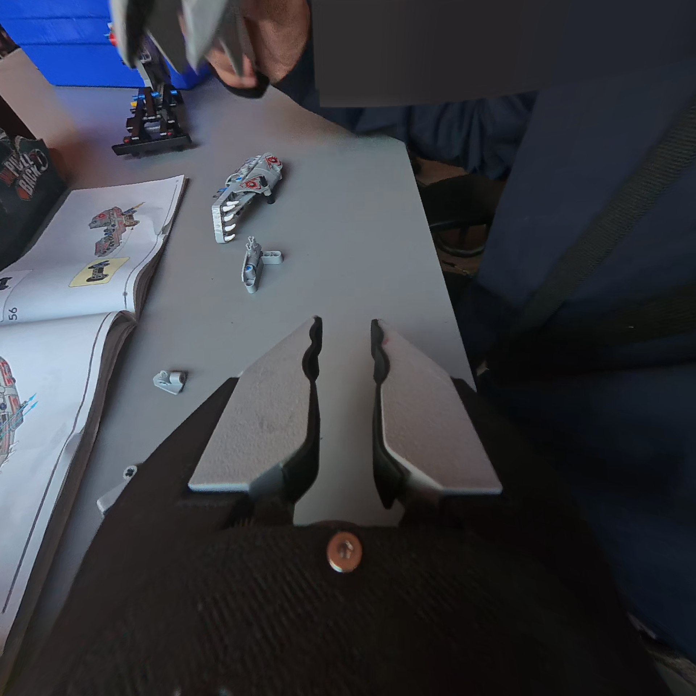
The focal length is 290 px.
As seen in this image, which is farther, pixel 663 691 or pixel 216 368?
pixel 216 368

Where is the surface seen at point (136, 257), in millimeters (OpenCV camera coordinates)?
(-180, -77, 249)

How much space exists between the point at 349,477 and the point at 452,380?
9.3 centimetres

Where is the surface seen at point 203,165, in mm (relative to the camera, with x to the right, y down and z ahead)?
(-165, -208, 333)

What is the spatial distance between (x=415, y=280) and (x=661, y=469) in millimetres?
167

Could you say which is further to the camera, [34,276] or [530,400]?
[34,276]

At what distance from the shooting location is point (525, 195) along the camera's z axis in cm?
18.8

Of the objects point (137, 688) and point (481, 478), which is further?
point (481, 478)

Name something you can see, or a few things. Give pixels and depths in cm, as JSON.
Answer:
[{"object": "open instruction booklet", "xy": [94, 244], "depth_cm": 26.6}, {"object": "black chassis", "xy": [154, 120], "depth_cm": 35.6}, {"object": "toothed grey assembly", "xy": [244, 192], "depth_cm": 26.9}, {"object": "grey sub-assembly", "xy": [254, 265], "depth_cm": 22.7}, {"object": "grey table", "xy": [339, 211], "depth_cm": 27.7}]

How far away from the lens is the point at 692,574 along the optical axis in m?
0.11

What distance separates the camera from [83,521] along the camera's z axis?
153mm

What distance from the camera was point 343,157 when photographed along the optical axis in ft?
1.06

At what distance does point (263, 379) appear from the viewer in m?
0.09

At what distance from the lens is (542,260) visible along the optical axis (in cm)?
18.1

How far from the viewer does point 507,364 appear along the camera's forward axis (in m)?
0.21

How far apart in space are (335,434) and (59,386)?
0.17 metres

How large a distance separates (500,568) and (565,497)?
25 millimetres

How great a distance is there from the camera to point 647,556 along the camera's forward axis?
0.410 feet
